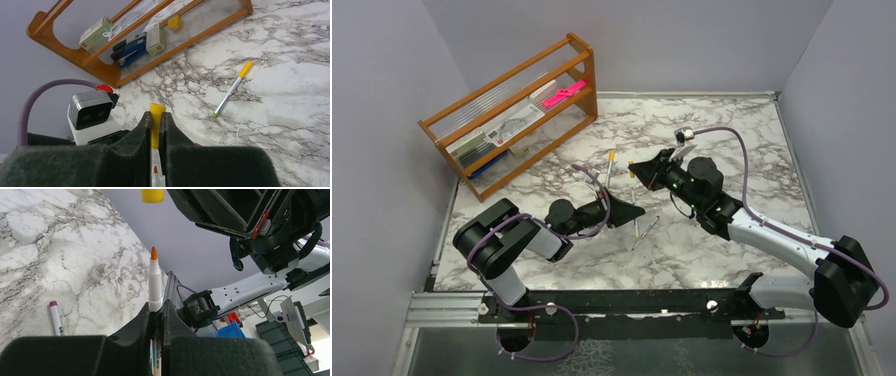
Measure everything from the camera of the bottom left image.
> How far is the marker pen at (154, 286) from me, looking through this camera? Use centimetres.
It's 10.6 centimetres away.
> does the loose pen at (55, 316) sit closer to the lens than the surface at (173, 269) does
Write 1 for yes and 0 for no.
1
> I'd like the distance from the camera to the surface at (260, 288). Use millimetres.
426 millimetres or so.
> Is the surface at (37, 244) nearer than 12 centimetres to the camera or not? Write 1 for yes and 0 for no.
0
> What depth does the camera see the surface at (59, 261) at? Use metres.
The surface at (59, 261) sits about 0.285 metres away.
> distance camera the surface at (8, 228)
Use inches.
9.4 inches.
